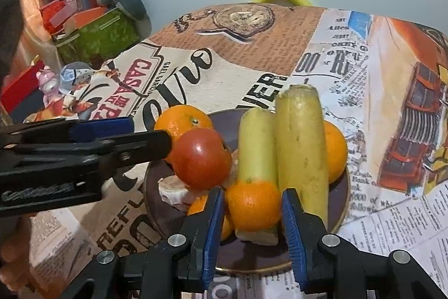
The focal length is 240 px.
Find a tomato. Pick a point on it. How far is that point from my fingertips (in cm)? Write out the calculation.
Where the fingertips would meet: at (253, 203), depth ≈ 12.9 cm
Tomato: at (201, 160), depth ≈ 17.1 cm
Ahead = object depth - fingertip depth = 17.1 - 12.9 = 4.2 cm
Right of the fingertips ≈ -3.8 cm
Down from the fingertips ≈ -2.1 cm
Total distance = √(ahead² + right² + down²) = √(4.2² + (-3.8)² + (-2.1)²) = 6.0 cm
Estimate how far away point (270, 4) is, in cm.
49.9
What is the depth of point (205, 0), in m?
1.188
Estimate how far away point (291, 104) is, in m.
0.161
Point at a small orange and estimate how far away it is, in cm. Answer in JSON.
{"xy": [180, 118], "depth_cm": 21.8}
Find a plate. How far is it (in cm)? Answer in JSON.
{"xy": [237, 257], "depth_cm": 16.3}
